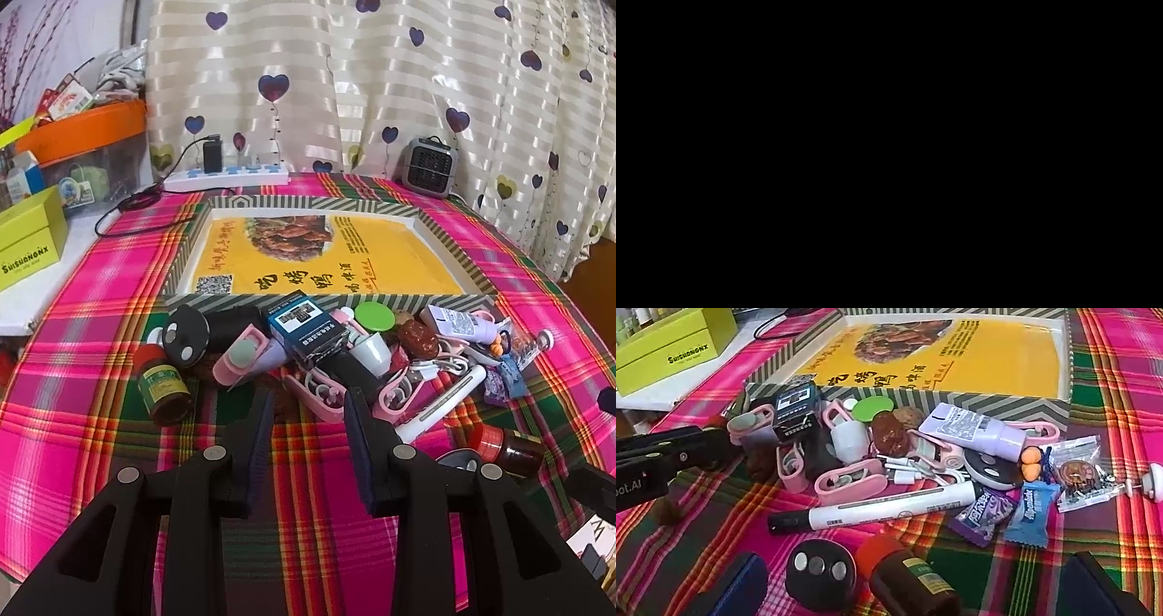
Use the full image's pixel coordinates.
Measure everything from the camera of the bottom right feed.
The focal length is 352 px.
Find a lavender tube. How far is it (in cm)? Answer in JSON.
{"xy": [971, 428], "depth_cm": 22.6}
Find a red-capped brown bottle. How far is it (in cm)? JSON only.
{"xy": [908, 585], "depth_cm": 15.1}
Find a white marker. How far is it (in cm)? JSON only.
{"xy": [880, 511], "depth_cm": 21.4}
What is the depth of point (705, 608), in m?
0.071
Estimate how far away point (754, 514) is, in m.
0.243
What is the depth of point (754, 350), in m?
0.524
